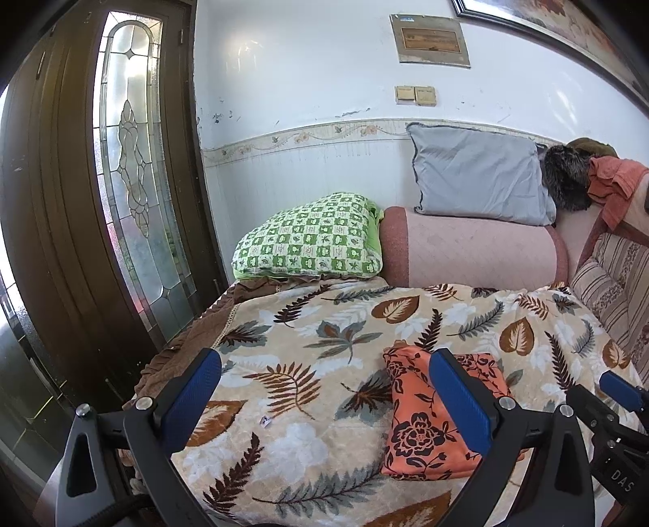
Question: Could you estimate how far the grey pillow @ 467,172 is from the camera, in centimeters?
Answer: 75.7

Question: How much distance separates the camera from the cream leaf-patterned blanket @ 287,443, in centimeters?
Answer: 33.2

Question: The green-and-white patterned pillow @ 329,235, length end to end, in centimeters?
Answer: 49.0

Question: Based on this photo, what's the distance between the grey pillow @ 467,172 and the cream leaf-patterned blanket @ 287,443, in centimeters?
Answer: 98.7

